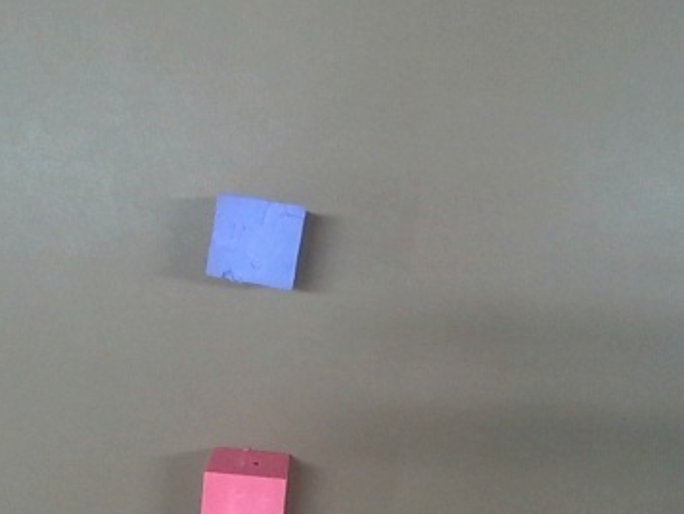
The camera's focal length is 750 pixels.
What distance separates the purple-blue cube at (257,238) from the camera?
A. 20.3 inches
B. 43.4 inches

A. 20.3 inches

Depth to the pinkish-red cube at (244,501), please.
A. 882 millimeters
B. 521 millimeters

B. 521 millimeters

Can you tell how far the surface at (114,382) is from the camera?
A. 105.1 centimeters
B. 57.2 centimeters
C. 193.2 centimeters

B. 57.2 centimeters

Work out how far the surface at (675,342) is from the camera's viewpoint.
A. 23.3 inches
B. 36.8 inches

A. 23.3 inches

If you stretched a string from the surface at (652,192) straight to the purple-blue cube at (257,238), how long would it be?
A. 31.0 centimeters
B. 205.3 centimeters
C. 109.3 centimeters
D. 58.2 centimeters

A. 31.0 centimeters

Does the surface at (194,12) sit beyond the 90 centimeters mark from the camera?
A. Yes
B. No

B. No

